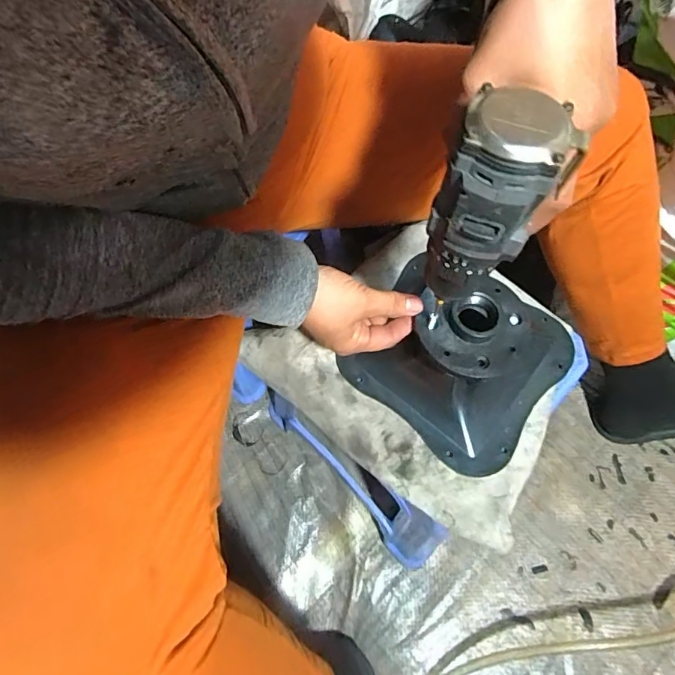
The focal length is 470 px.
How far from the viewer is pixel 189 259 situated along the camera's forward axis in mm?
322

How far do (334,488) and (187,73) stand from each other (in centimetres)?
57.4

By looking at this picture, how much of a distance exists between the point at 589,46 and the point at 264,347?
0.365 metres

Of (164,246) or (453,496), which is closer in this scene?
(164,246)

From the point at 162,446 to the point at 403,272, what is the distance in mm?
303

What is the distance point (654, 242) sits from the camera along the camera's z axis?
1.704ft

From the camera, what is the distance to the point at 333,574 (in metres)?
0.635

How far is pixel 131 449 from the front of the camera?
28.7 centimetres

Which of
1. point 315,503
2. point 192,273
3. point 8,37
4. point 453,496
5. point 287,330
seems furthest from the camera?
point 315,503

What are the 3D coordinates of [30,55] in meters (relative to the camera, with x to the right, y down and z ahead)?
(-0.102, -0.094, 0.144)

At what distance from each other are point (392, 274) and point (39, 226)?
324mm

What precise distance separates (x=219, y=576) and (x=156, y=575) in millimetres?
49

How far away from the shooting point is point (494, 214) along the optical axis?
0.731ft

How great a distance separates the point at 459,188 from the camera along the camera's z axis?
22.2cm

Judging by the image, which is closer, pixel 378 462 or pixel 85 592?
pixel 85 592

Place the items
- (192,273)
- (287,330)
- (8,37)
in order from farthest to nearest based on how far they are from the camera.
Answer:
(287,330), (192,273), (8,37)

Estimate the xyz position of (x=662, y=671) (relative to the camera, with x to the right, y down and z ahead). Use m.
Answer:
(0.375, 0.379, 0.606)

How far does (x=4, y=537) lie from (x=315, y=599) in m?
0.470

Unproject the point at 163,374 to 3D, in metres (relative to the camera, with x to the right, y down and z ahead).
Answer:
(-0.117, 0.022, 0.322)

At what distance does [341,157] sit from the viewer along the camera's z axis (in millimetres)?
451

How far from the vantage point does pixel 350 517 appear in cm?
65.1

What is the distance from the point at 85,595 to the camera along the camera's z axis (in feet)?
0.812

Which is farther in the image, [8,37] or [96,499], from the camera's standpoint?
[96,499]
